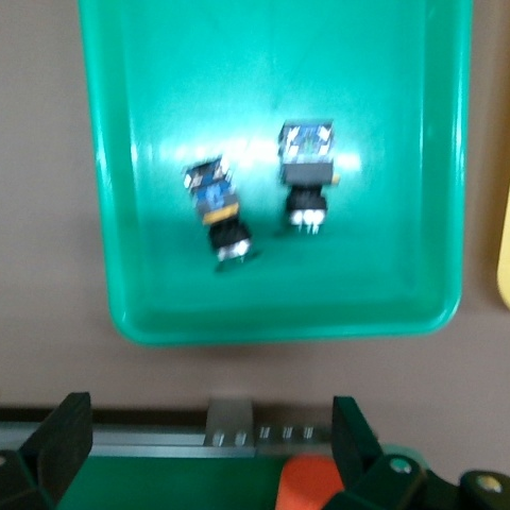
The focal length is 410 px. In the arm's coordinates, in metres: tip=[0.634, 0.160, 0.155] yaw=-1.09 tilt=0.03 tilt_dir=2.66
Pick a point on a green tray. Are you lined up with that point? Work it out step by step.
Green tray: pixel (196, 80)
Where the gripper would land: (231, 308)
Gap right in the picture ≈ -0.022 m
Gap up in the picture ≈ 0.168 m
Picture right, in the arm's axes = (cos(yaw), sin(yaw)) = (cos(-1.09), sin(-1.09)) = (0.462, -0.887)
Picture up, in the arm's axes = (-sin(yaw), cos(yaw)) = (0.887, 0.462)
Move = gap right × picture right + gap up × picture up = -0.022 × (0.462, -0.887) + 0.168 × (0.887, 0.462) = (0.139, 0.097) m
Target = tip + move = (0.634, 0.160) + (0.139, 0.097) = (0.773, 0.257) m
Distance to move = √(0.139² + 0.097²) = 0.169 m
Lined up (within 0.02 m)? 0.169 ≥ 0.02, so no
